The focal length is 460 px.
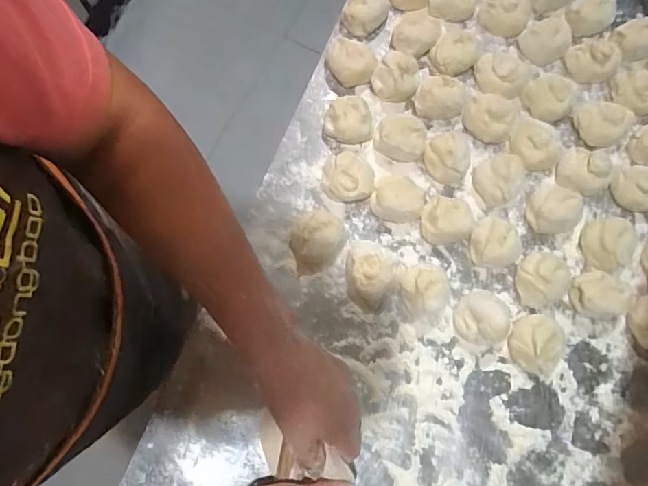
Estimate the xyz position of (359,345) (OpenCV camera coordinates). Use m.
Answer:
(0.036, 0.106, 0.476)

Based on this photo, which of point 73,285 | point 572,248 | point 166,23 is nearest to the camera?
point 73,285

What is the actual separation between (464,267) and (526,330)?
0.290ft

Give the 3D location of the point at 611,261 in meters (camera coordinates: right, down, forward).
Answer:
(0.294, 0.019, 0.473)

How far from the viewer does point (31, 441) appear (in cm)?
28.7

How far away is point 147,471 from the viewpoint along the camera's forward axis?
1.448ft

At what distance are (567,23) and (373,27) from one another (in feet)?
0.712

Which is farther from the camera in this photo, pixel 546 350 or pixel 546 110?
pixel 546 110

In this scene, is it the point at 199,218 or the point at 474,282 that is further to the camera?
the point at 474,282

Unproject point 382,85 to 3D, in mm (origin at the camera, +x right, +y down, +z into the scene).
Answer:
(66, -181, 527)

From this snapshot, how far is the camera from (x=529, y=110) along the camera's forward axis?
0.537 meters

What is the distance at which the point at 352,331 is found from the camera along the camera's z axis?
47.9cm

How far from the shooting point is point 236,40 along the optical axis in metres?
1.384

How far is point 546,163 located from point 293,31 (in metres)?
1.024

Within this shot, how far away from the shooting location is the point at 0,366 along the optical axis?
8.99 inches

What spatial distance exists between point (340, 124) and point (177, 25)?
3.740 ft

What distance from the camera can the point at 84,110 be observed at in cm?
25.9

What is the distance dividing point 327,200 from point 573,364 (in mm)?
308

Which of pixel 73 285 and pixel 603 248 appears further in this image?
pixel 603 248

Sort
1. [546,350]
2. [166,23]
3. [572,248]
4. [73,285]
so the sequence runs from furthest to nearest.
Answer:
[166,23]
[572,248]
[546,350]
[73,285]

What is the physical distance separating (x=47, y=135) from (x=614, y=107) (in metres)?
0.551

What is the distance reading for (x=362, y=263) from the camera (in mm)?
469

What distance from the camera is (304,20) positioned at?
4.412 ft
